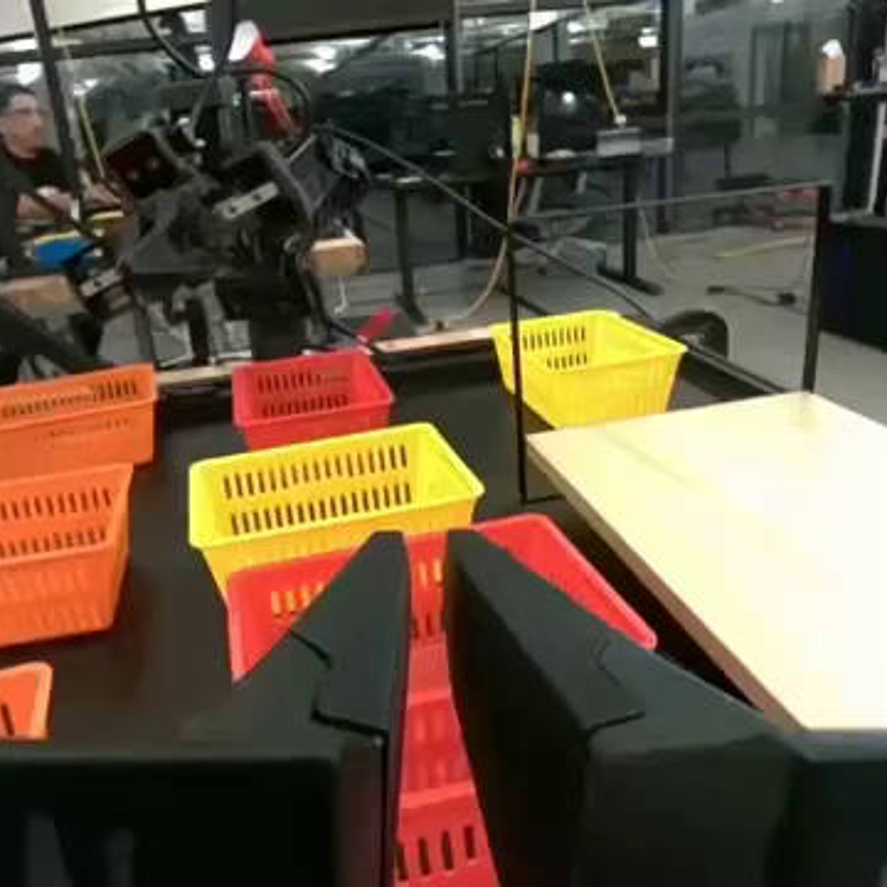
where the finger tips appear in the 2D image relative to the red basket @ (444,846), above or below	Above.
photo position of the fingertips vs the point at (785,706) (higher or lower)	Higher.
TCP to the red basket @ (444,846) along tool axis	8.3cm.
